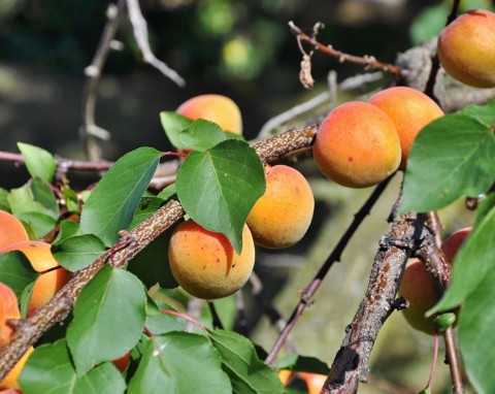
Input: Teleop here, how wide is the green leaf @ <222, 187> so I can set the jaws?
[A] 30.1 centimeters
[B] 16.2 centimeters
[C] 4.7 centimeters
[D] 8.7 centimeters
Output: [C]
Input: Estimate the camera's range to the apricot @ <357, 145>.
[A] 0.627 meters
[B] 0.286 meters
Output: [A]
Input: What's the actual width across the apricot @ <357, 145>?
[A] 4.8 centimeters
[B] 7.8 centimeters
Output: [A]
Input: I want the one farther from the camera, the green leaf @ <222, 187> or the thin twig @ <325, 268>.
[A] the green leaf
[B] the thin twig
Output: [B]
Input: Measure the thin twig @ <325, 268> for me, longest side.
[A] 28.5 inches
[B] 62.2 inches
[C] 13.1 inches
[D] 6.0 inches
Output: [D]
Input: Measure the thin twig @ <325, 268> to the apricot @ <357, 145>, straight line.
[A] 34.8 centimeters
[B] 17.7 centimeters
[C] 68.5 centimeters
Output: [B]
